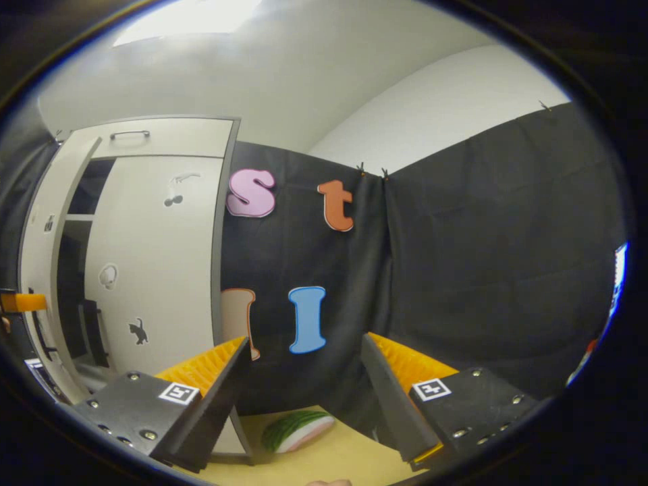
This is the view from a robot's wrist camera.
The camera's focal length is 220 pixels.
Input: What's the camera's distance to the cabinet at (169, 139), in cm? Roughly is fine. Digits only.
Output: 34
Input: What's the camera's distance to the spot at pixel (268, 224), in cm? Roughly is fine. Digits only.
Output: 77
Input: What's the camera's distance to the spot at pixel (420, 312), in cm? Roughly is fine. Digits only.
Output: 81
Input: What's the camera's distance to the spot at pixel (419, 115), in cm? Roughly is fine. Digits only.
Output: 104
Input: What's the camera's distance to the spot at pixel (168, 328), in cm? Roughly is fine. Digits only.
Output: 26
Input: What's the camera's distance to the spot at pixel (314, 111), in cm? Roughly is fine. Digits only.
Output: 155
